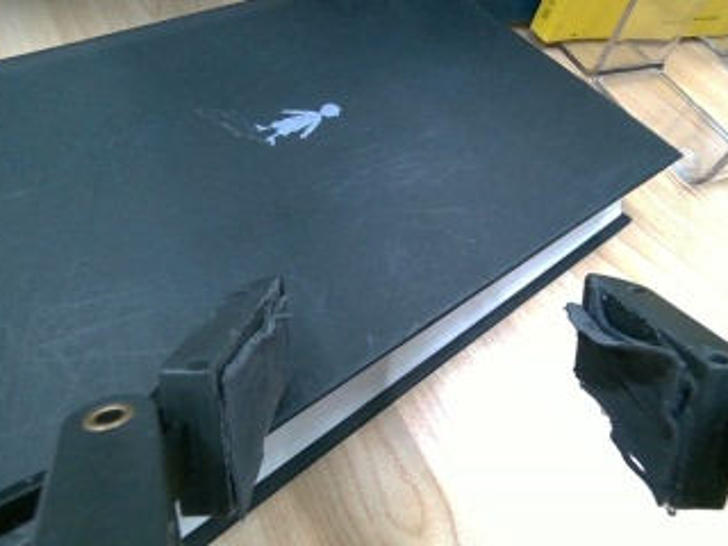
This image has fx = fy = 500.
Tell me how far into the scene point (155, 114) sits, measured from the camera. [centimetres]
14.6 centimetres.

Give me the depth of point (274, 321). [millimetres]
86 millimetres.

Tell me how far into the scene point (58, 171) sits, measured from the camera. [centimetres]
13.1 centimetres.

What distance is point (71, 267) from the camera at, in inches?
4.6 inches.

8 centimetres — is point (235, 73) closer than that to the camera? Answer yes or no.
No.

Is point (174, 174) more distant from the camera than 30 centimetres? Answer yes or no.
No.

